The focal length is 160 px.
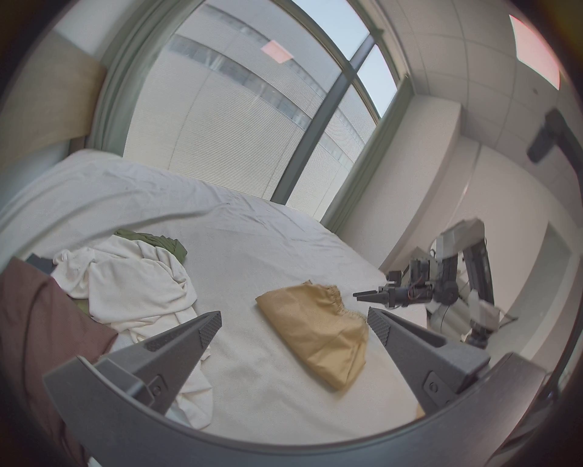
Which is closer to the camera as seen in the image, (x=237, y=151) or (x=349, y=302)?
(x=349, y=302)

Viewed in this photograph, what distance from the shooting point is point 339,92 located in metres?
1.158

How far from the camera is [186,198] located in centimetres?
59.3

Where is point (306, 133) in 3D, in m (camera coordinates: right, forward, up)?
(0.148, 1.370, 0.972)

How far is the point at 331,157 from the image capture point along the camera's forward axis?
160.4 cm

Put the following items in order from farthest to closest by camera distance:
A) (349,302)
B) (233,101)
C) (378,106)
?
(378,106), (233,101), (349,302)

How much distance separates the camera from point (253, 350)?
0.762 ft

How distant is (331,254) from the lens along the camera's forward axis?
0.897 metres

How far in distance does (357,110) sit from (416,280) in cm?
197.9

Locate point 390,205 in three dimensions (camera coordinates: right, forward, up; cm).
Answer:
(127.4, 179.9, 36.2)

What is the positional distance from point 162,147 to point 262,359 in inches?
50.03

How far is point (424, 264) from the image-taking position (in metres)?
0.318

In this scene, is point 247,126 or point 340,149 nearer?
point 247,126

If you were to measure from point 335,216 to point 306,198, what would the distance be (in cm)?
47.9

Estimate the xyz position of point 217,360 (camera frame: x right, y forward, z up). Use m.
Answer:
(-0.113, 0.186, -0.196)

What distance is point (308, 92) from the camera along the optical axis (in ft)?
3.765

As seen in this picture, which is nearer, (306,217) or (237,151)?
(237,151)

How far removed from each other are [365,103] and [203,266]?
7.528 feet

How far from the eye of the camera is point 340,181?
1884mm

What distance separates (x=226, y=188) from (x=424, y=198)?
216.3cm

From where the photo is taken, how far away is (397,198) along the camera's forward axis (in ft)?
5.729

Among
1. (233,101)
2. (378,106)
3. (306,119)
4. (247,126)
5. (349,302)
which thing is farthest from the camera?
(378,106)

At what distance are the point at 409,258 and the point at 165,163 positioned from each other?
2.993 m
